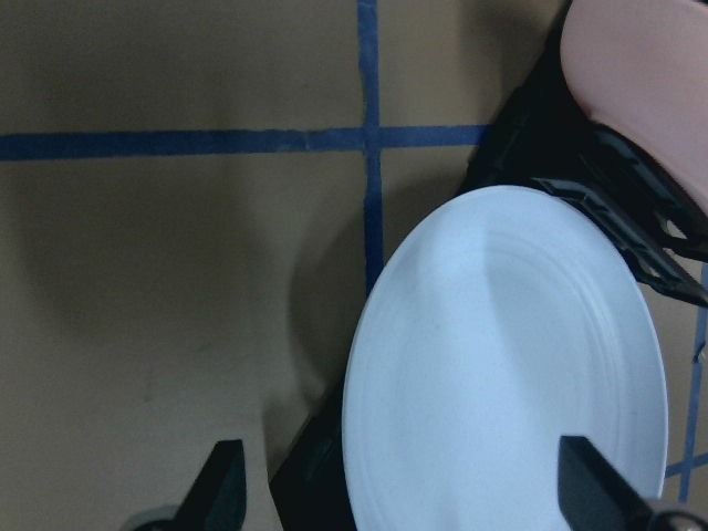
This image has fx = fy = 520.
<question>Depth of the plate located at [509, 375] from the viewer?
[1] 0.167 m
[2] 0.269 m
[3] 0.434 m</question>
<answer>[2]</answer>
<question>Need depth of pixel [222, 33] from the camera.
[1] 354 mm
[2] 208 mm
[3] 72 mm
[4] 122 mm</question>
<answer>[2]</answer>
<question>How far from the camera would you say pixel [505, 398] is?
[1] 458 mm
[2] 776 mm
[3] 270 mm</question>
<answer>[3]</answer>
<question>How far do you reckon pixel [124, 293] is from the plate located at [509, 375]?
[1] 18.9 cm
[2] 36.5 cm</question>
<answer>[1]</answer>
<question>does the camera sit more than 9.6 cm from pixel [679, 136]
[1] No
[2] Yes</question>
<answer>[2]</answer>
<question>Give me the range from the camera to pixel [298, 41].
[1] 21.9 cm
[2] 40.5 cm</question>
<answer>[1]</answer>
